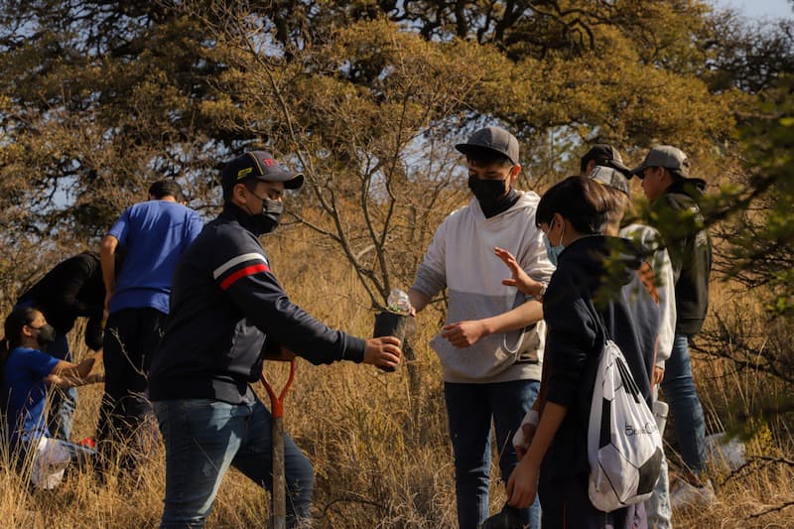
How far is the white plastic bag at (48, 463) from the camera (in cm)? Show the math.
Endpoints: (56, 439), (42, 489)
Actual span ~ 29.1 cm
Apparent span = sqrt((56 - 42)**2 + (489 - 439)**2) = 52 px
Focal length ~ 900 px
Depth = focal length * actual span / apparent span = 900 * 29.1 / 52 = 503.7 cm
